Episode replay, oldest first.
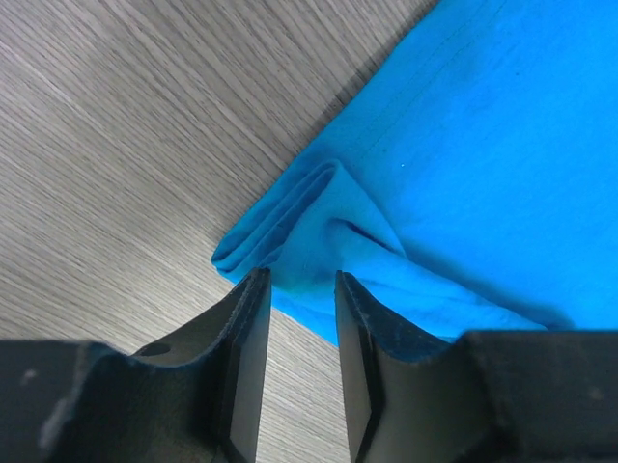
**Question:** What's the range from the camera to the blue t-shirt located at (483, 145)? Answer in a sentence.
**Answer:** The blue t-shirt located at (483, 145) sits about 0.160 metres away.

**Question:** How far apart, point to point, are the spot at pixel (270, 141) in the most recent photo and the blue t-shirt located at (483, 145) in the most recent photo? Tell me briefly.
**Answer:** Roughly 0.090 metres.

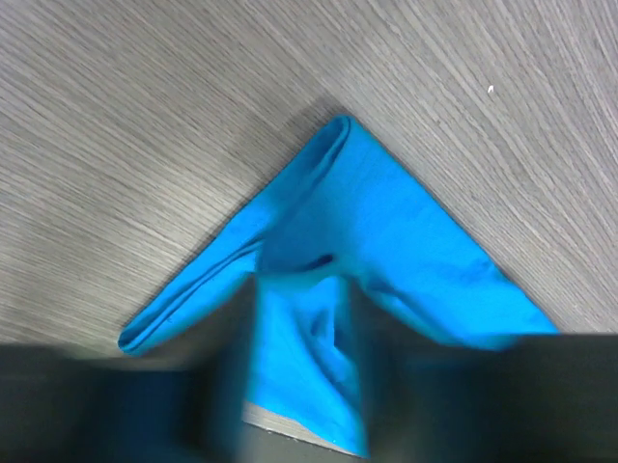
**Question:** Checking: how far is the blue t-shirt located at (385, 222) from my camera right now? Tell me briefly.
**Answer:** Approximately 0.216 metres.

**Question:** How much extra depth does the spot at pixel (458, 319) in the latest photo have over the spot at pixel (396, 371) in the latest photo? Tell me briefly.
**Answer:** 0.228 metres farther.

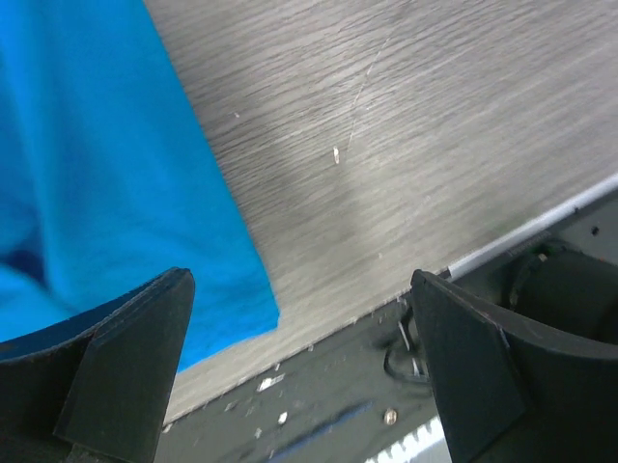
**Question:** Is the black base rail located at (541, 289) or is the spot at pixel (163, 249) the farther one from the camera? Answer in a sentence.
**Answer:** My answer is the black base rail located at (541, 289).

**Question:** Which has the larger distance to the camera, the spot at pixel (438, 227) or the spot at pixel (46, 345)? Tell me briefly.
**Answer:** The spot at pixel (438, 227), by depth.

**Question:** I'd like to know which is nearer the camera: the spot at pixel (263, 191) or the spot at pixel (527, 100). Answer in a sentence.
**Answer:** That's the spot at pixel (263, 191).

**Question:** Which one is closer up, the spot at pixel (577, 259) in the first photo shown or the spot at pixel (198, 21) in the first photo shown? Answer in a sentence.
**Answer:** The spot at pixel (198, 21) in the first photo shown is closer to the camera.

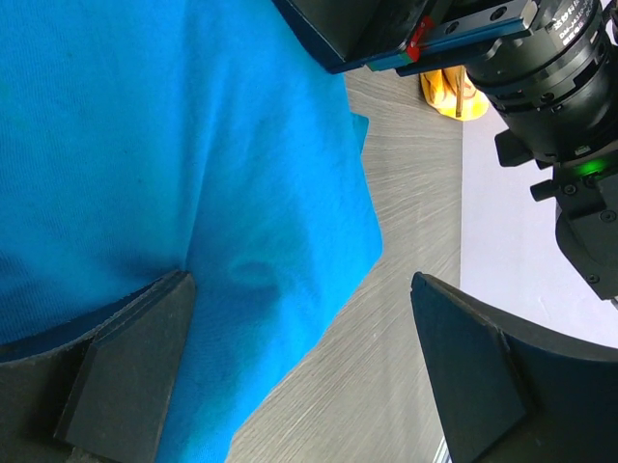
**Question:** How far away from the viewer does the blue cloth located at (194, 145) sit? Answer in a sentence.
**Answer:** That's 0.137 metres.

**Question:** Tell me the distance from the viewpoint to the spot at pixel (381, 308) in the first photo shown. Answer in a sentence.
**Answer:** The spot at pixel (381, 308) in the first photo shown sits about 0.101 metres away.

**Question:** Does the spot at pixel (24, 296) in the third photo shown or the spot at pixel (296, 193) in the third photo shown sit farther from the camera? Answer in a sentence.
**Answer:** The spot at pixel (296, 193) in the third photo shown is the more distant one.

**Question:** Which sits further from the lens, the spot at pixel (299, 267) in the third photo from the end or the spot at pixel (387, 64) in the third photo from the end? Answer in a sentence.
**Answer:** The spot at pixel (299, 267) in the third photo from the end is farther.

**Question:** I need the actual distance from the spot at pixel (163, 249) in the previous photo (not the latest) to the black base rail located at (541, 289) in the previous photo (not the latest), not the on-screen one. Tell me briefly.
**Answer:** 0.217 metres

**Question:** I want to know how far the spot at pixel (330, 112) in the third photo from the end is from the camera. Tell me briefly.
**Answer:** Somewhere near 0.177 metres.

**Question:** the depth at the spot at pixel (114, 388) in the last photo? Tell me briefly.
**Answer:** Maybe 0.088 metres.

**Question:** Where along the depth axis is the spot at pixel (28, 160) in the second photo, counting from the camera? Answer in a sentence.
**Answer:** I'd say 0.163 metres.

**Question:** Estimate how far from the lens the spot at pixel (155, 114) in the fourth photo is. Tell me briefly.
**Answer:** Somewhere near 0.125 metres.

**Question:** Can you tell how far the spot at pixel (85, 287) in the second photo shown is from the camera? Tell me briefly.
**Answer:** Maybe 0.205 metres.

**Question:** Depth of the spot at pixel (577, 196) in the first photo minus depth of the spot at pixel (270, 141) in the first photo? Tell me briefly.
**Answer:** About 0.037 metres further away.

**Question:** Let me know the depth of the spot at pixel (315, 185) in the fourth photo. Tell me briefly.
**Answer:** 0.197 metres or so.

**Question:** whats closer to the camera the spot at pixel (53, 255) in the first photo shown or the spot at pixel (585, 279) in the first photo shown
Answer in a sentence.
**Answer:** I'd say the spot at pixel (53, 255) in the first photo shown.

